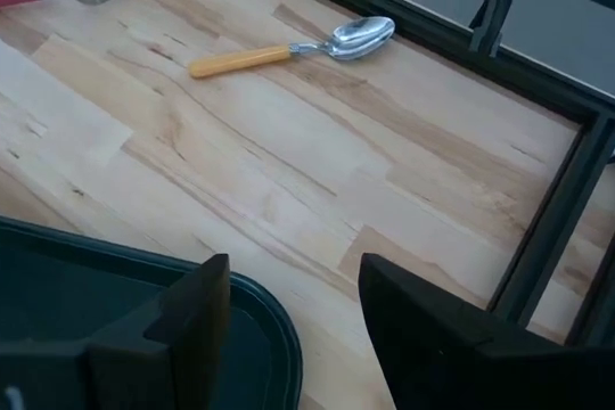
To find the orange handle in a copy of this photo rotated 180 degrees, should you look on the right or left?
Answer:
Right
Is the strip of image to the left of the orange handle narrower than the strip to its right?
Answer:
Yes
